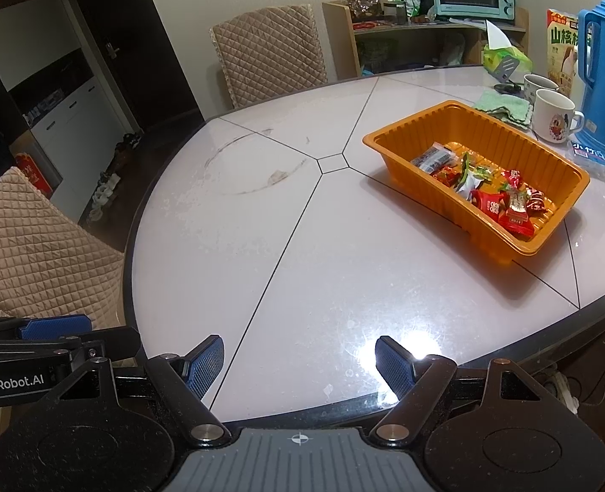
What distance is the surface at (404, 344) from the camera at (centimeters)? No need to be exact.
Roughly 29 centimeters.

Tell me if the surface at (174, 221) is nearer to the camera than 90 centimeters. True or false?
True.

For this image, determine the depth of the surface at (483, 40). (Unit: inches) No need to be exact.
Roughly 40 inches.

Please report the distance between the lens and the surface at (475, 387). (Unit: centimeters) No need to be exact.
Roughly 7 centimeters.

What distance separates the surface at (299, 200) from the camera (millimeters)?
Roughly 470 millimeters.

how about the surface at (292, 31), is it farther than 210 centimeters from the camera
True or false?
False.

